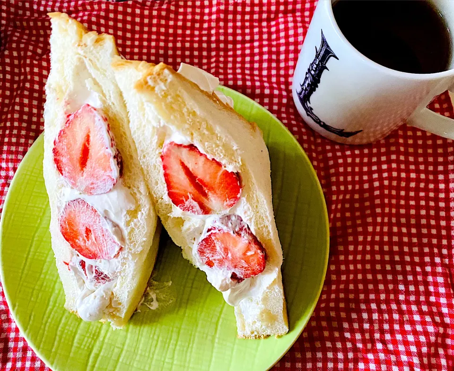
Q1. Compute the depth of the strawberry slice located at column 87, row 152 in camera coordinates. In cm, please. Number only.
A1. 30.6

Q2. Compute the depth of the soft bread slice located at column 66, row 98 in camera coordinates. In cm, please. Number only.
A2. 31.2

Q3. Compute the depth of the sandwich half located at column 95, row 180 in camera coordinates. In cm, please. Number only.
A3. 30.8

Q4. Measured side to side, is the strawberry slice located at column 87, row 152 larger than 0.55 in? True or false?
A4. true

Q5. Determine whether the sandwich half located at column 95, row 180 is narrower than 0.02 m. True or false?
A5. false

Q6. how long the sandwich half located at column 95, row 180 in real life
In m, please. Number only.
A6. 0.159

